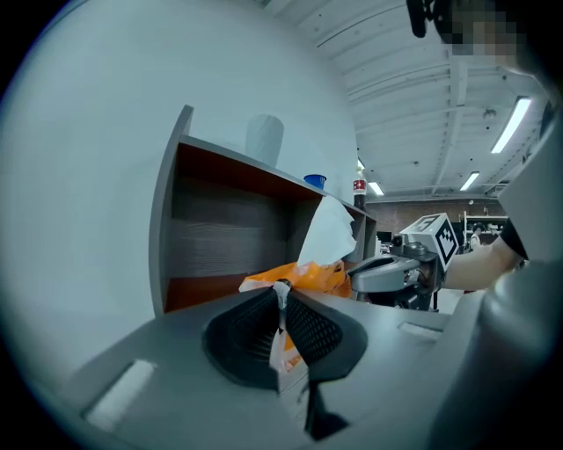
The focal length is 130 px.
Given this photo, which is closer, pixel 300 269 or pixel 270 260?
pixel 300 269

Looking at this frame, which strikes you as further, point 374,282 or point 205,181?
point 205,181

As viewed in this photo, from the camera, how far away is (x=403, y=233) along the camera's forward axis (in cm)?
18.3

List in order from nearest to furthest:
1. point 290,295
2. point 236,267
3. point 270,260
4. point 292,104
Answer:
point 290,295 < point 236,267 < point 270,260 < point 292,104

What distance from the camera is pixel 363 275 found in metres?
0.15

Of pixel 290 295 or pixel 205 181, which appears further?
pixel 205 181

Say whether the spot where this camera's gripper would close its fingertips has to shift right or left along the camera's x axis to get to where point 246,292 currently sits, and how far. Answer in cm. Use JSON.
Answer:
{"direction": "left", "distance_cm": 3.4}

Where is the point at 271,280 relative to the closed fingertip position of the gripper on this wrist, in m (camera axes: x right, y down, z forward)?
(-0.017, -0.003, 0.000)

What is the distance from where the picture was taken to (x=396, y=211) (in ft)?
13.22

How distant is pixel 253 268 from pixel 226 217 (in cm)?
14.6

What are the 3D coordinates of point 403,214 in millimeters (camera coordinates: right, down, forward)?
(4444, -308, 3834)

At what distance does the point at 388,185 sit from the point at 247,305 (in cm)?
496.8

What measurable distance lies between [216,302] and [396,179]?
182.95 inches

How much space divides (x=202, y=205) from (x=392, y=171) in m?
4.15

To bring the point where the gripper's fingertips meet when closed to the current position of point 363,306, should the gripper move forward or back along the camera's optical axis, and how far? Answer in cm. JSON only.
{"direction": "back", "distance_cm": 4.9}

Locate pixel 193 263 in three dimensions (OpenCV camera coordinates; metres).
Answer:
(-0.177, 0.081, 0.235)

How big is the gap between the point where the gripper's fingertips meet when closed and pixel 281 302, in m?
0.02

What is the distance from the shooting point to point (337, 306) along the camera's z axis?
0.07m

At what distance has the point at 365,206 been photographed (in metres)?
0.58

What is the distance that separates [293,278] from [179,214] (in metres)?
0.24

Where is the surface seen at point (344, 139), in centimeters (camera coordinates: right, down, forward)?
(39.6, -53.0, 70.7)

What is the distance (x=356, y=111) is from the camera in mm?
1456

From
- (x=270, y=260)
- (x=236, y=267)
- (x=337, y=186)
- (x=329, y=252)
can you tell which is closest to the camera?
(x=329, y=252)

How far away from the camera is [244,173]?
206mm

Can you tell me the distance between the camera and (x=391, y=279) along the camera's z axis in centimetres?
13.7

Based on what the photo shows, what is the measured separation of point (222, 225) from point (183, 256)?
4.02 inches

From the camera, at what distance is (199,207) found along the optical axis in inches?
9.58
